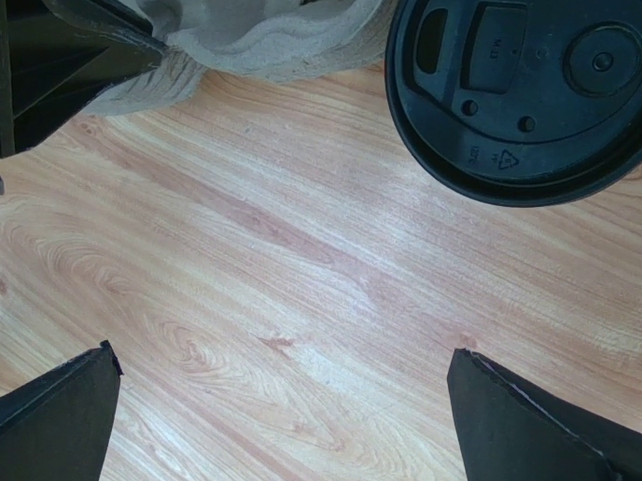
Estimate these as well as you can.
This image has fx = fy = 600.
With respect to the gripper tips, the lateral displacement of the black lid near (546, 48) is 7.2 centimeters to the right.
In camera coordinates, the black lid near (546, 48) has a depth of 16.4 centimeters.
